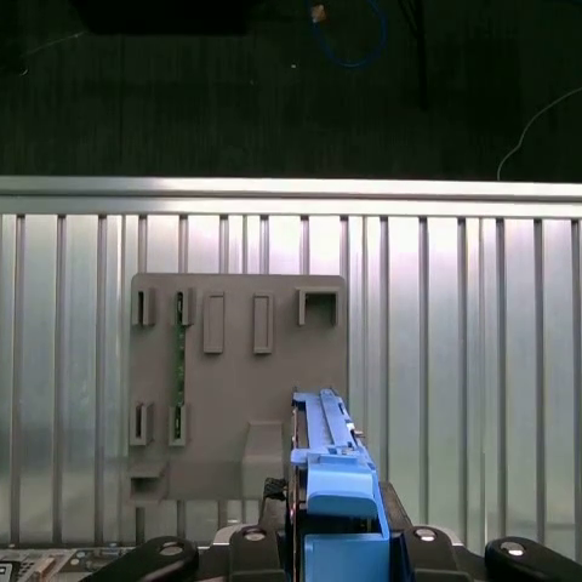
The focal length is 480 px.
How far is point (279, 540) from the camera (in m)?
0.108
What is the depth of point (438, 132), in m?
1.309
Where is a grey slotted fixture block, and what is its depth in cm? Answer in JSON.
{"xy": [264, 336], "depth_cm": 45.4}
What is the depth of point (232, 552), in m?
0.099
